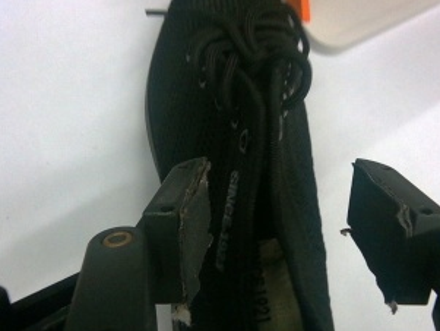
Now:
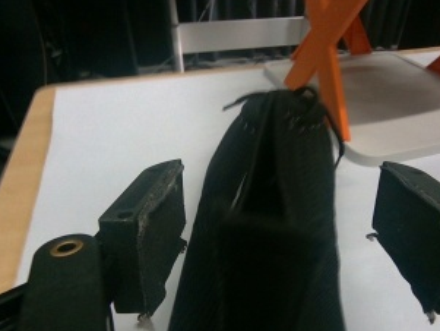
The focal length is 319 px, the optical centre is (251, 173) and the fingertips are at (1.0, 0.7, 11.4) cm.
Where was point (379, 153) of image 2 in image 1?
[339, 40]
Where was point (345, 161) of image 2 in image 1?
[311, 54]
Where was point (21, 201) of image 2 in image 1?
out of view
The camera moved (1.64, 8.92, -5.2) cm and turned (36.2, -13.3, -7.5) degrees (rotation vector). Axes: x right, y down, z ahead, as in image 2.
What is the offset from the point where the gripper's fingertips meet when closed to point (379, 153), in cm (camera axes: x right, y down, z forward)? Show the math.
Match in image 1: (339, 40)
Lens distortion: small
Corrected for the turn = (339, 40) rotated by (-36.2, 13.3, 7.5) degrees = (426, 267)
Disparity in y = 267 − 153 = 114 px
Pixels from centre = 267 − 173 = 94 px
Depth = (focal length × move down − pixels from centre × move ahead) / disparity = (319 × 8.92 − 94 × (-5.2)) / 114 = (2845.48 − (-488.8)) / 114 = 3334.28 / 114 = 29.2 cm
Right of the camera = (x − centre x) × depth / focal length = (379 − 251) × 29.2 / 319 = 11.7 cm
Down from the camera = (y − centre y) × depth / focal length = (153 − 173) × 29.2 / 319 = -1.8 cm
Offset = (right, down, depth) − fingertips = (11.7, -1.8, 29.2) − (1.0, 0.7, 11.4) = (10.7, -2.5, 17.8) cm
Would closing now pinch that exact spot? no
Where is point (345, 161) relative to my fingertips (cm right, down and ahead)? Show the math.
Match in image 1: (311, 54)
Lens distortion: small
Corrected for the turn = (311, 54) rotated by (-36.2, 13.3, 7.5) degrees = (395, 277)
Disparity in y = 277 − 161 = 116 px
Pixels from centre = 277 − 173 = 104 px
Depth = (focal length × move down − pixels from centre × move ahead) / disparity = (319 × 8.92 − 104 × (-5.2)) / 116 = (2845.48 − (-540.8)) / 116 = 3386.28 / 116 = 29.2 cm
Right of the camera = (x − centre x) × depth / focal length = (345 − 251) × 29.2 / 319 = 8.6 cm
Down from the camera = (y − centre y) × depth / focal length = (161 − 173) × 29.2 / 319 = -1.1 cm
Offset = (right, down, depth) − fingertips = (8.6, -1.1, 29.2) − (1.0, 0.7, 11.4) = (7.6, -1.8, 17.8) cm
Would closing now pinch that exact spot? no
